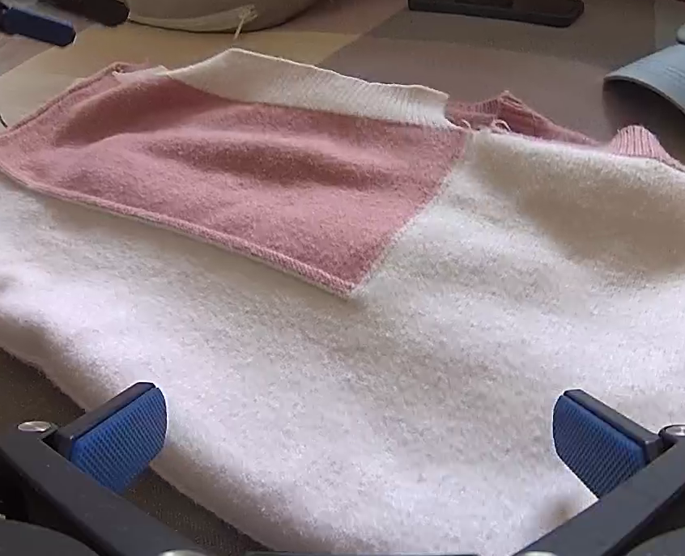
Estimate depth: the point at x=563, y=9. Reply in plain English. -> Maybe 48.4 centimeters.
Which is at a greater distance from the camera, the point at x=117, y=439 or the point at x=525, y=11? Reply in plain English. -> Looks like the point at x=525, y=11.
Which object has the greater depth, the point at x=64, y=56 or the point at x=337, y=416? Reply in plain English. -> The point at x=64, y=56 sits farther back.
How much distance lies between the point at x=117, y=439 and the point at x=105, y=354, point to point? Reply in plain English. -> Around 10.8 centimeters.
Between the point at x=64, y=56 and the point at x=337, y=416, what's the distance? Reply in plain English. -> It's about 53.8 centimeters.
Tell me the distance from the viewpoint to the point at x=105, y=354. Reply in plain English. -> The point at x=105, y=354 sits about 21.1 centimeters away.
